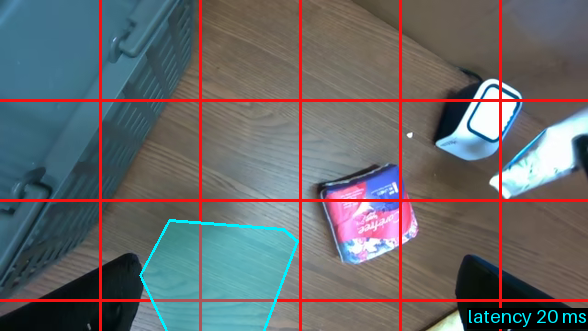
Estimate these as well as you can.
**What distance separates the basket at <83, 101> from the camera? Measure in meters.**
0.228 meters

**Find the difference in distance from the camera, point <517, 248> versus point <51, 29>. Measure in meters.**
0.289 meters

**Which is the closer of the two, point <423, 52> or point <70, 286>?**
point <70, 286>

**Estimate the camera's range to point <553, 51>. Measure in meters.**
0.464 meters

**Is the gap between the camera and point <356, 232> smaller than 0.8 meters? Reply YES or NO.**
YES

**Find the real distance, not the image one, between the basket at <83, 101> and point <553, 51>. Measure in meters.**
0.629 meters

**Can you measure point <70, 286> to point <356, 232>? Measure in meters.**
0.405 meters

